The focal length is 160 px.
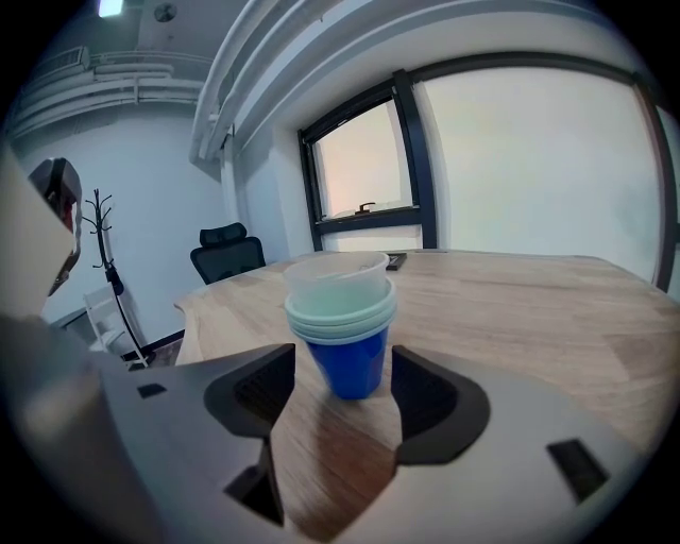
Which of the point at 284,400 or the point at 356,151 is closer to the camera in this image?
the point at 284,400

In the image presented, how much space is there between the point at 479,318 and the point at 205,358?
1.206ft

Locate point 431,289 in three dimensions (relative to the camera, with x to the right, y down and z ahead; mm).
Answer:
(170, 44, 266)

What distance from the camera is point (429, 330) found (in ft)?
0.549

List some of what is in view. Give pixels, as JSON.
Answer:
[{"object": "wooden table", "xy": [532, 308]}]

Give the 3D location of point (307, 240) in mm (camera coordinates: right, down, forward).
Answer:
(-266, -213, 1346)

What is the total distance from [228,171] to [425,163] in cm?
171.0

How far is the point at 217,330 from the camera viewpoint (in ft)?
0.750

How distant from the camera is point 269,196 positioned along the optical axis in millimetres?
1223

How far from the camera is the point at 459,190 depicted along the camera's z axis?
70.0 cm

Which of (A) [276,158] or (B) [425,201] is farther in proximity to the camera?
(A) [276,158]

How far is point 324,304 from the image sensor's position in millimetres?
79

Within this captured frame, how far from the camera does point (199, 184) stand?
4.610 feet

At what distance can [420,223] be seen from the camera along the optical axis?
84.3cm

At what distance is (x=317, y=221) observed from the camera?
135.5cm

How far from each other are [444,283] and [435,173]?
754mm

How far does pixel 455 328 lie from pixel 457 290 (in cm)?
11.3

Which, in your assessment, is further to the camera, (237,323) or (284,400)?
(237,323)
